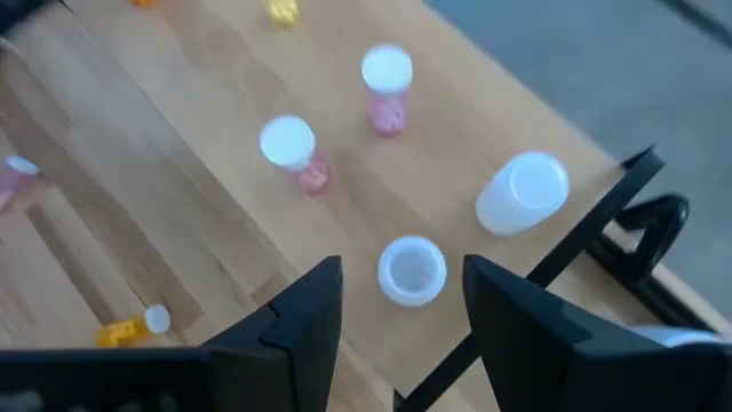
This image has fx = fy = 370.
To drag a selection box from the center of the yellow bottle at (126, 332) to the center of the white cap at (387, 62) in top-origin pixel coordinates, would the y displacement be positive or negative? negative
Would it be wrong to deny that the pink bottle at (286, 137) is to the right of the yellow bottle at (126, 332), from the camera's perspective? yes
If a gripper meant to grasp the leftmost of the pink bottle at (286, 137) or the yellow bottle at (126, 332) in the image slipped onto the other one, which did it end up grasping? the pink bottle
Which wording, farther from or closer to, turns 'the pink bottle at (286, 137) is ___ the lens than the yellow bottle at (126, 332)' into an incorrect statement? farther from
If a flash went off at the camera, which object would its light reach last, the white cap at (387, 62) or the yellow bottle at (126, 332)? the yellow bottle
